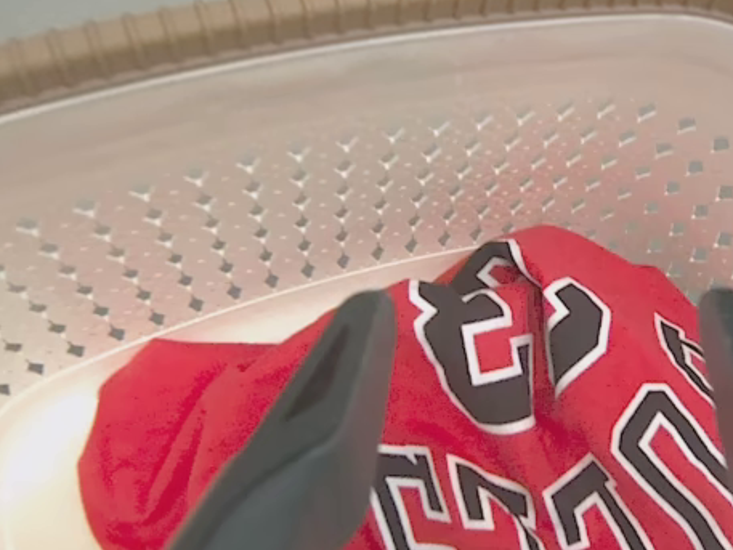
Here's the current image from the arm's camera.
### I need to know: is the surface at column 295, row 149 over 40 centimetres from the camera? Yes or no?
no

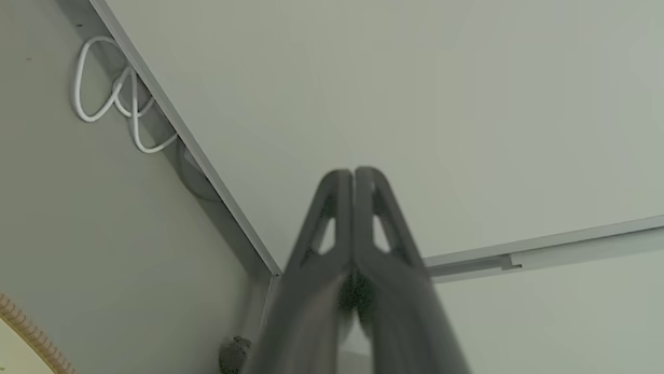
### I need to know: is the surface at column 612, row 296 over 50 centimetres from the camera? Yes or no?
yes

